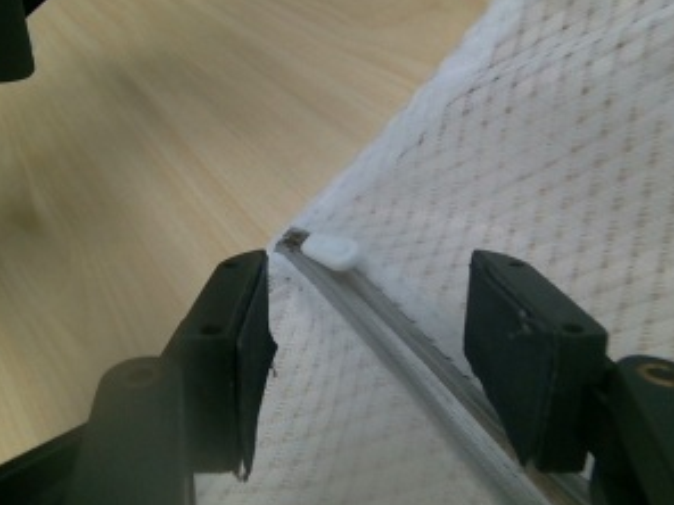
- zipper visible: Y
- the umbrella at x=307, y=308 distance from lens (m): not in frame
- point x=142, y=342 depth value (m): 0.17
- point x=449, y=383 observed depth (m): 0.13
